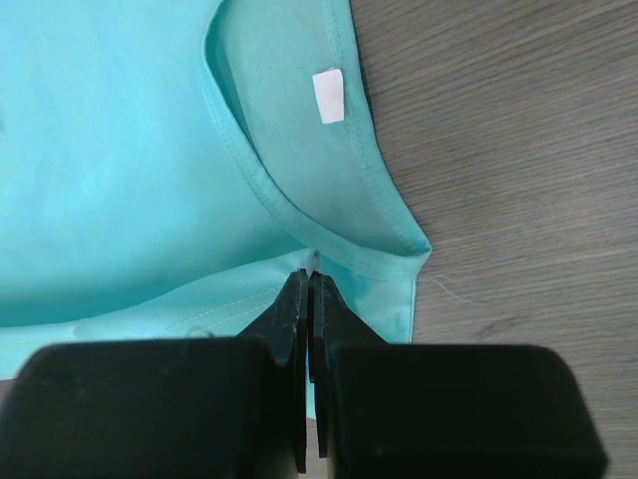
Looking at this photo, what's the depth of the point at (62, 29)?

I'd say 0.244 metres.

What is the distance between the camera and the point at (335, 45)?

Roughly 0.195 metres from the viewpoint.

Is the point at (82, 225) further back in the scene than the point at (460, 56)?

yes

